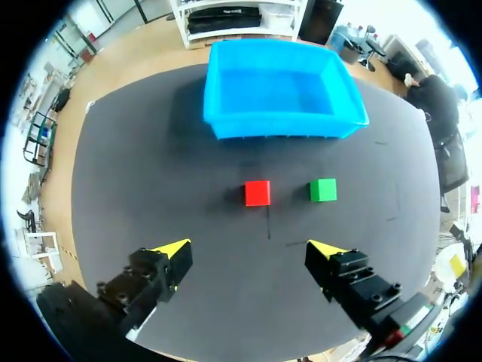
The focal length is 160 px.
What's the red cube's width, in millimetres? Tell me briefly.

32 mm

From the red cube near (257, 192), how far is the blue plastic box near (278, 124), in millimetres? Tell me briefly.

About 91 mm.

